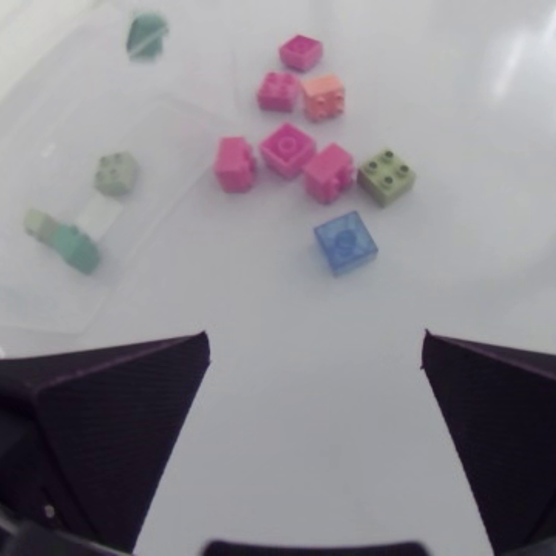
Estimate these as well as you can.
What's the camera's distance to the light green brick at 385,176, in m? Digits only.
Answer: 0.239
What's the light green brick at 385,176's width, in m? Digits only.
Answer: 0.034
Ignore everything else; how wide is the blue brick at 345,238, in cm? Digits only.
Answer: 3.2
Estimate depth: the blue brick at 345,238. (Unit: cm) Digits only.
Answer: 22.5
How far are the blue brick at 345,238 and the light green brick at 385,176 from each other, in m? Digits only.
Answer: 0.055
